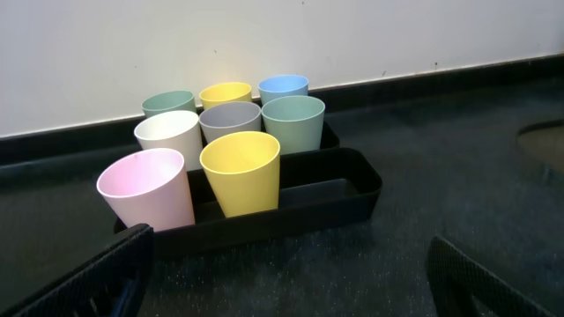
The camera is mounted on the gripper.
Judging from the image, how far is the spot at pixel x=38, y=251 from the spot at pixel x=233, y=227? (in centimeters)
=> about 22.8cm
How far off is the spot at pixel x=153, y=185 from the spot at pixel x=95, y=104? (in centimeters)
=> about 28.6cm
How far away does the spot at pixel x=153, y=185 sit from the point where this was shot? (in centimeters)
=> about 30.2cm
